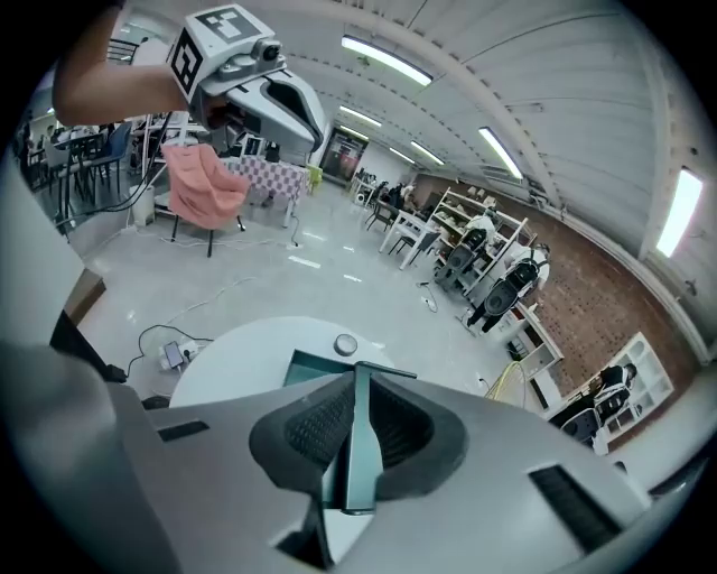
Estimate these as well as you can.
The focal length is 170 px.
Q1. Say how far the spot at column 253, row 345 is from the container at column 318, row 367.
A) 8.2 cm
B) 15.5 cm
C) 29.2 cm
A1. B) 15.5 cm

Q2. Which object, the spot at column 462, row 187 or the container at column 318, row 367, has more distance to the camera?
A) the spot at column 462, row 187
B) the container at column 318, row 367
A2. A) the spot at column 462, row 187

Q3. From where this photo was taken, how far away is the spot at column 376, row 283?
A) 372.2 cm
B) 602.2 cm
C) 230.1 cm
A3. C) 230.1 cm

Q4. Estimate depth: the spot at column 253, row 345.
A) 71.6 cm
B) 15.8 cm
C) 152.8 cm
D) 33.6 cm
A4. D) 33.6 cm

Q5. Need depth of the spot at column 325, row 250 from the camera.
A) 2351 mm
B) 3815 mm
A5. A) 2351 mm

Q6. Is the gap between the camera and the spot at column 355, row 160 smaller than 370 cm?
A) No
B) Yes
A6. A) No

